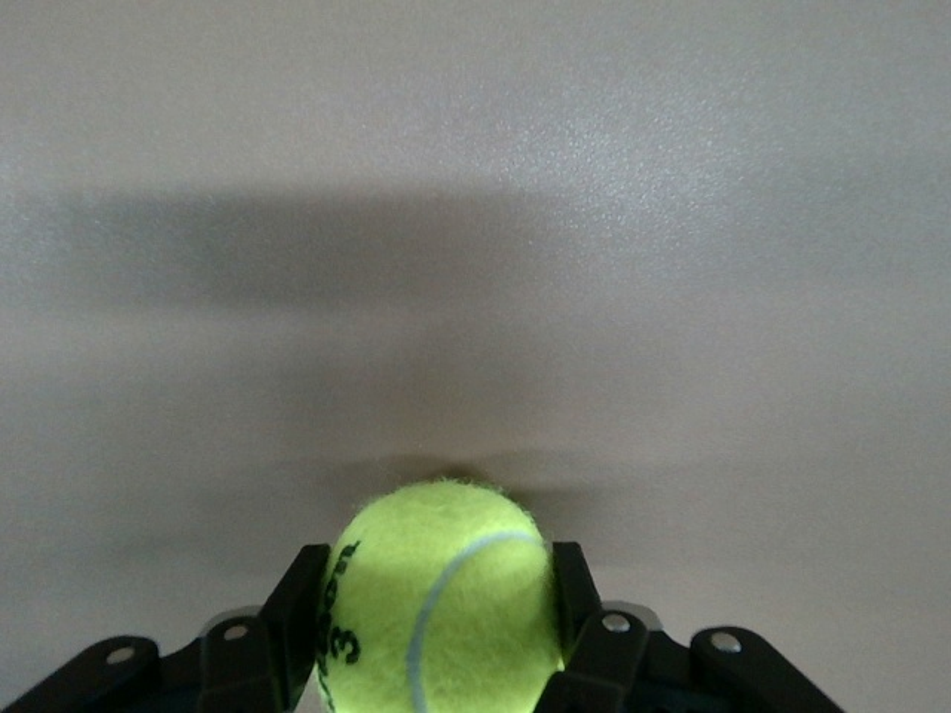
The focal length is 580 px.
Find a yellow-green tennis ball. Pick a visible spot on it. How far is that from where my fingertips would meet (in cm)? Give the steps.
Where the fingertips would meet: pixel (441, 568), depth ≈ 16.4 cm
Yellow-green tennis ball: pixel (440, 617), depth ≈ 12.0 cm
Forward = object depth - fingertip depth = 12.0 - 16.4 = -4.4 cm
Right of the fingertips ≈ 0.3 cm
Down from the fingertips ≈ -0.5 cm
Distance = √(forward² + right² + down²) = √((-4.4)² + 0.3² + (-0.5)²) = 4.4 cm
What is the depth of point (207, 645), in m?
0.108
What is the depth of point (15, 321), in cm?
15.9
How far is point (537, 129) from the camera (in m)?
0.149
